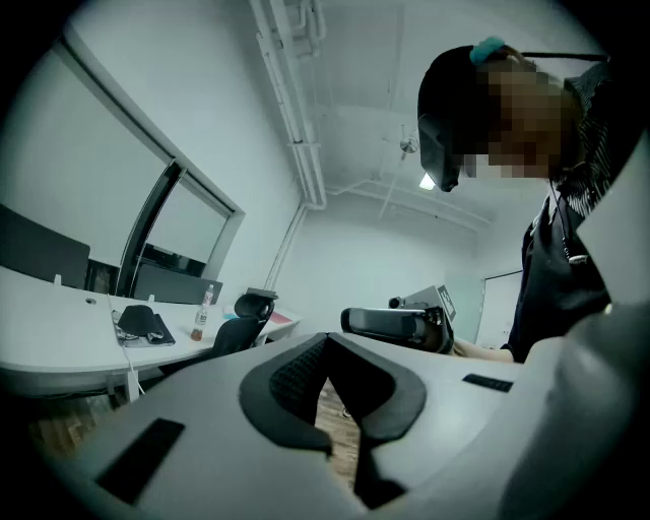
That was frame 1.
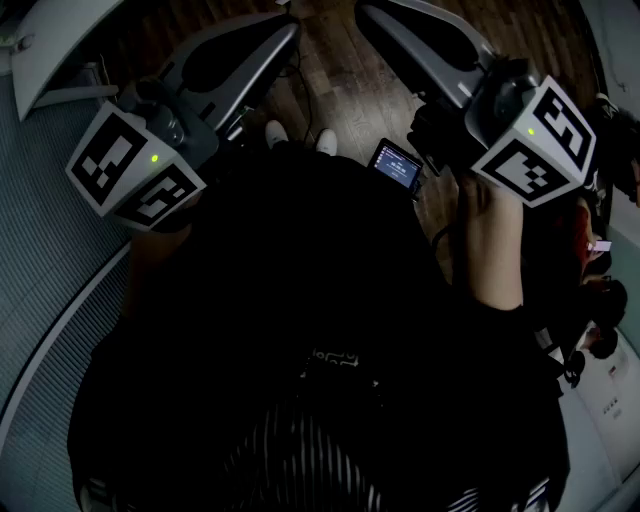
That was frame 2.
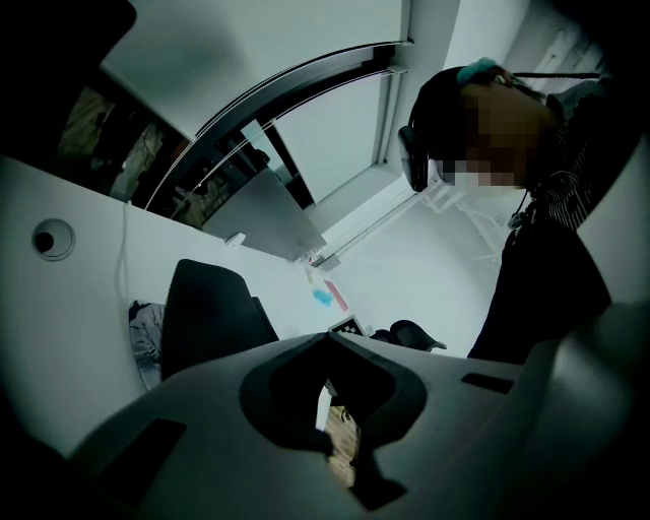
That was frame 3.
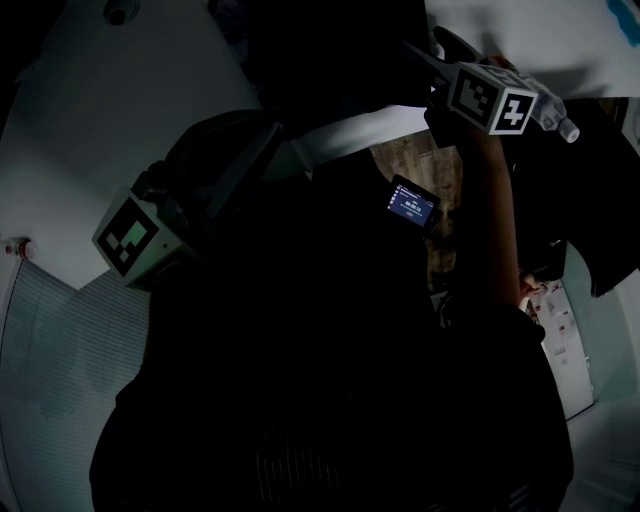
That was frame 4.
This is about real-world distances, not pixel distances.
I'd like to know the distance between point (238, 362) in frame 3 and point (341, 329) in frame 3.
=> 0.27 metres
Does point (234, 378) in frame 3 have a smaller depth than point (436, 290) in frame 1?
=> yep
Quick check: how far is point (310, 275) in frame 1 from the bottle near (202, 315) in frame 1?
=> 1.85 metres
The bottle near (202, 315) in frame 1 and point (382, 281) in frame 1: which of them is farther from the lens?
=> point (382, 281) in frame 1
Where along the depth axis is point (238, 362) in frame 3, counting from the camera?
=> 0.06 metres
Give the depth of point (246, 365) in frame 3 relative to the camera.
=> 0.06 metres
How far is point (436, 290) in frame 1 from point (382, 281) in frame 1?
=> 2.26 metres
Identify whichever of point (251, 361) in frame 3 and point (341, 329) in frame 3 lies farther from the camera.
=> point (341, 329) in frame 3
